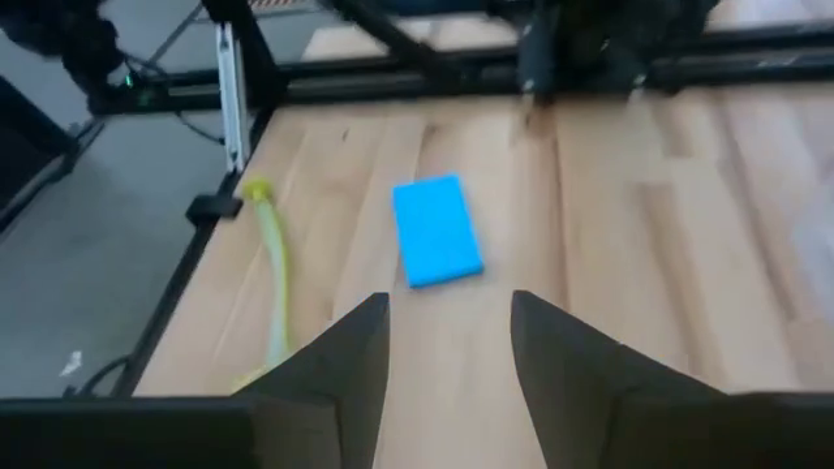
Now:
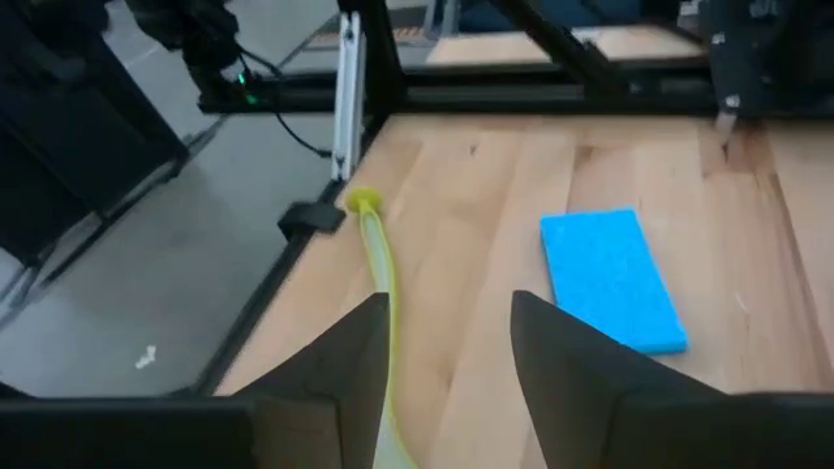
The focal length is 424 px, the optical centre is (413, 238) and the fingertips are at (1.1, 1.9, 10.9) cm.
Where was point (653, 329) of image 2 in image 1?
[460, 260]
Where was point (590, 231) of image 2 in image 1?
[428, 194]
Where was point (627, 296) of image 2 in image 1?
[447, 239]
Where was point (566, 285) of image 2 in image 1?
[407, 237]
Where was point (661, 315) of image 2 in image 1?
[467, 250]
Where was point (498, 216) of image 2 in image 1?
[364, 190]
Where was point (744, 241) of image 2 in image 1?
[531, 191]
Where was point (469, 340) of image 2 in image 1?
[343, 287]
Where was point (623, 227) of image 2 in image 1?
[450, 189]
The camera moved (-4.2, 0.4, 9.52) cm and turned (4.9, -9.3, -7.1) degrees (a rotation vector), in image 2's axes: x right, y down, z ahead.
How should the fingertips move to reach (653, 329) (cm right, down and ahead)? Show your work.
Match in image 1: (460, 260)
Lens distortion: small
With the camera's turn undone = (460, 260) rotated by (-4.9, 9.3, 7.1) degrees = (527, 308)
Disparity in x = 527 - 653 = -126 px
Pixels from centre = 527 - 413 = 114 px
Depth = (focal length × move right - pixels from centre × move ahead) / disparity = (424 × (-4.2) - 114 × 9.52) / (-126) = (-1780.8 - 1085.28) / (-126) = -2866.08 / (-126) = 22.7 cm
Right of the camera = (x - centre x) × depth / focal length = (653 - 413) × 22.7 / 424 = 12.8 cm
Down from the camera = (y - centre y) × depth / focal length = (329 - 238) × 22.7 / 424 = 4.9 cm
Offset = (right, down, depth) - fingertips = (12.8, 4.9, 22.7) - (1.1, 1.9, 10.9) = (11.7, 3.0, 11.8) cm
Between the fingers? no
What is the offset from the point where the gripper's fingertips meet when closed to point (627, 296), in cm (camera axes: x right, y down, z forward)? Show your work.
Match in image 1: (447, 239)
Lens distortion: small
With the camera's turn undone = (447, 239) rotated by (-4.9, 9.3, 7.1) degrees = (515, 285)
Disparity in x = 515 - 627 = -112 px
Pixels from centre = 515 - 413 = 102 px
Depth = (focal length × move right - pixels from centre × move ahead) / disparity = (424 × (-4.2) - 102 × 9.52) / (-112) = (-1780.8 - 971.04) / (-112) = -2751.84 / (-112) = 24.6 cm
Right of the camera = (x - centre x) × depth / focal length = (627 - 413) × 24.6 / 424 = 12.4 cm
Down from the camera = (y - centre y) × depth / focal length = (296 - 238) × 24.6 / 424 = 3.4 cm
Offset = (right, down, depth) - fingertips = (12.4, 3.4, 24.6) - (1.1, 1.9, 10.9) = (11.3, 1.5, 13.7) cm
Between the fingers? no
